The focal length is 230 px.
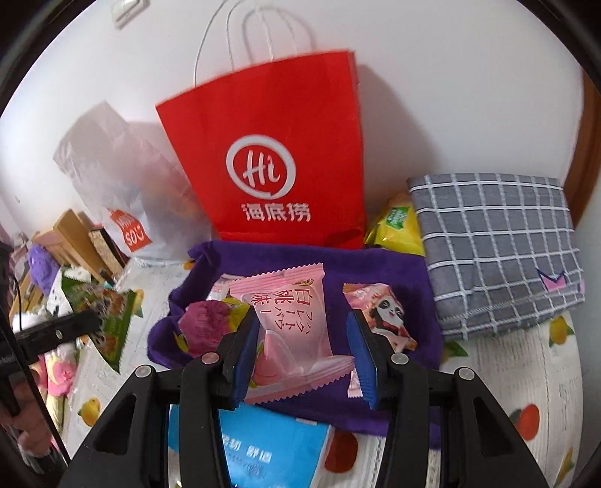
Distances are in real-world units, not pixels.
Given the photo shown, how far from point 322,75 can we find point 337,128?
5.5 centimetres

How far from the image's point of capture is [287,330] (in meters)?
0.095

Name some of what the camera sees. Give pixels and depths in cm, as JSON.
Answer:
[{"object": "magenta packet", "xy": [207, 327], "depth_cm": 22.3}, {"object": "grey checked folded cloth", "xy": [496, 240], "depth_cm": 24.2}, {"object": "yellow packet", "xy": [398, 229], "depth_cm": 29.2}, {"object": "pink snack packet", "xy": [289, 319], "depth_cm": 9.9}, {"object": "blue box", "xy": [271, 447], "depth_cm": 13.7}]

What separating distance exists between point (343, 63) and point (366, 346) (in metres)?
0.210

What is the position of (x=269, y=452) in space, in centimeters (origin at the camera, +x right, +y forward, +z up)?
(-2.9, 13.4, -15.9)

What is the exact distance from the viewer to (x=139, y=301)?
343 mm

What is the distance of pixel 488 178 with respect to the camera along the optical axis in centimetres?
25.5

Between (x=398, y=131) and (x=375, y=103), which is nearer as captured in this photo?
(x=375, y=103)

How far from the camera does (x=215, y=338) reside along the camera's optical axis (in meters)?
0.218

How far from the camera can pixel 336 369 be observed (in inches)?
3.81

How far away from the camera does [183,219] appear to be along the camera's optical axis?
328mm

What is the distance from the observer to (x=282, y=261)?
33.1cm

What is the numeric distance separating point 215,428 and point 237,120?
0.245 m

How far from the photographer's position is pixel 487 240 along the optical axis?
245mm

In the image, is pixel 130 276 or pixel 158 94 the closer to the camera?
pixel 158 94

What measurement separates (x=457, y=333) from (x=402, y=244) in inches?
5.34

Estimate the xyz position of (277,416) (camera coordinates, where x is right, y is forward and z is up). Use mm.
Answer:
(-24, 159, -136)

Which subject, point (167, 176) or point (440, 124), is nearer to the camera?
point (440, 124)
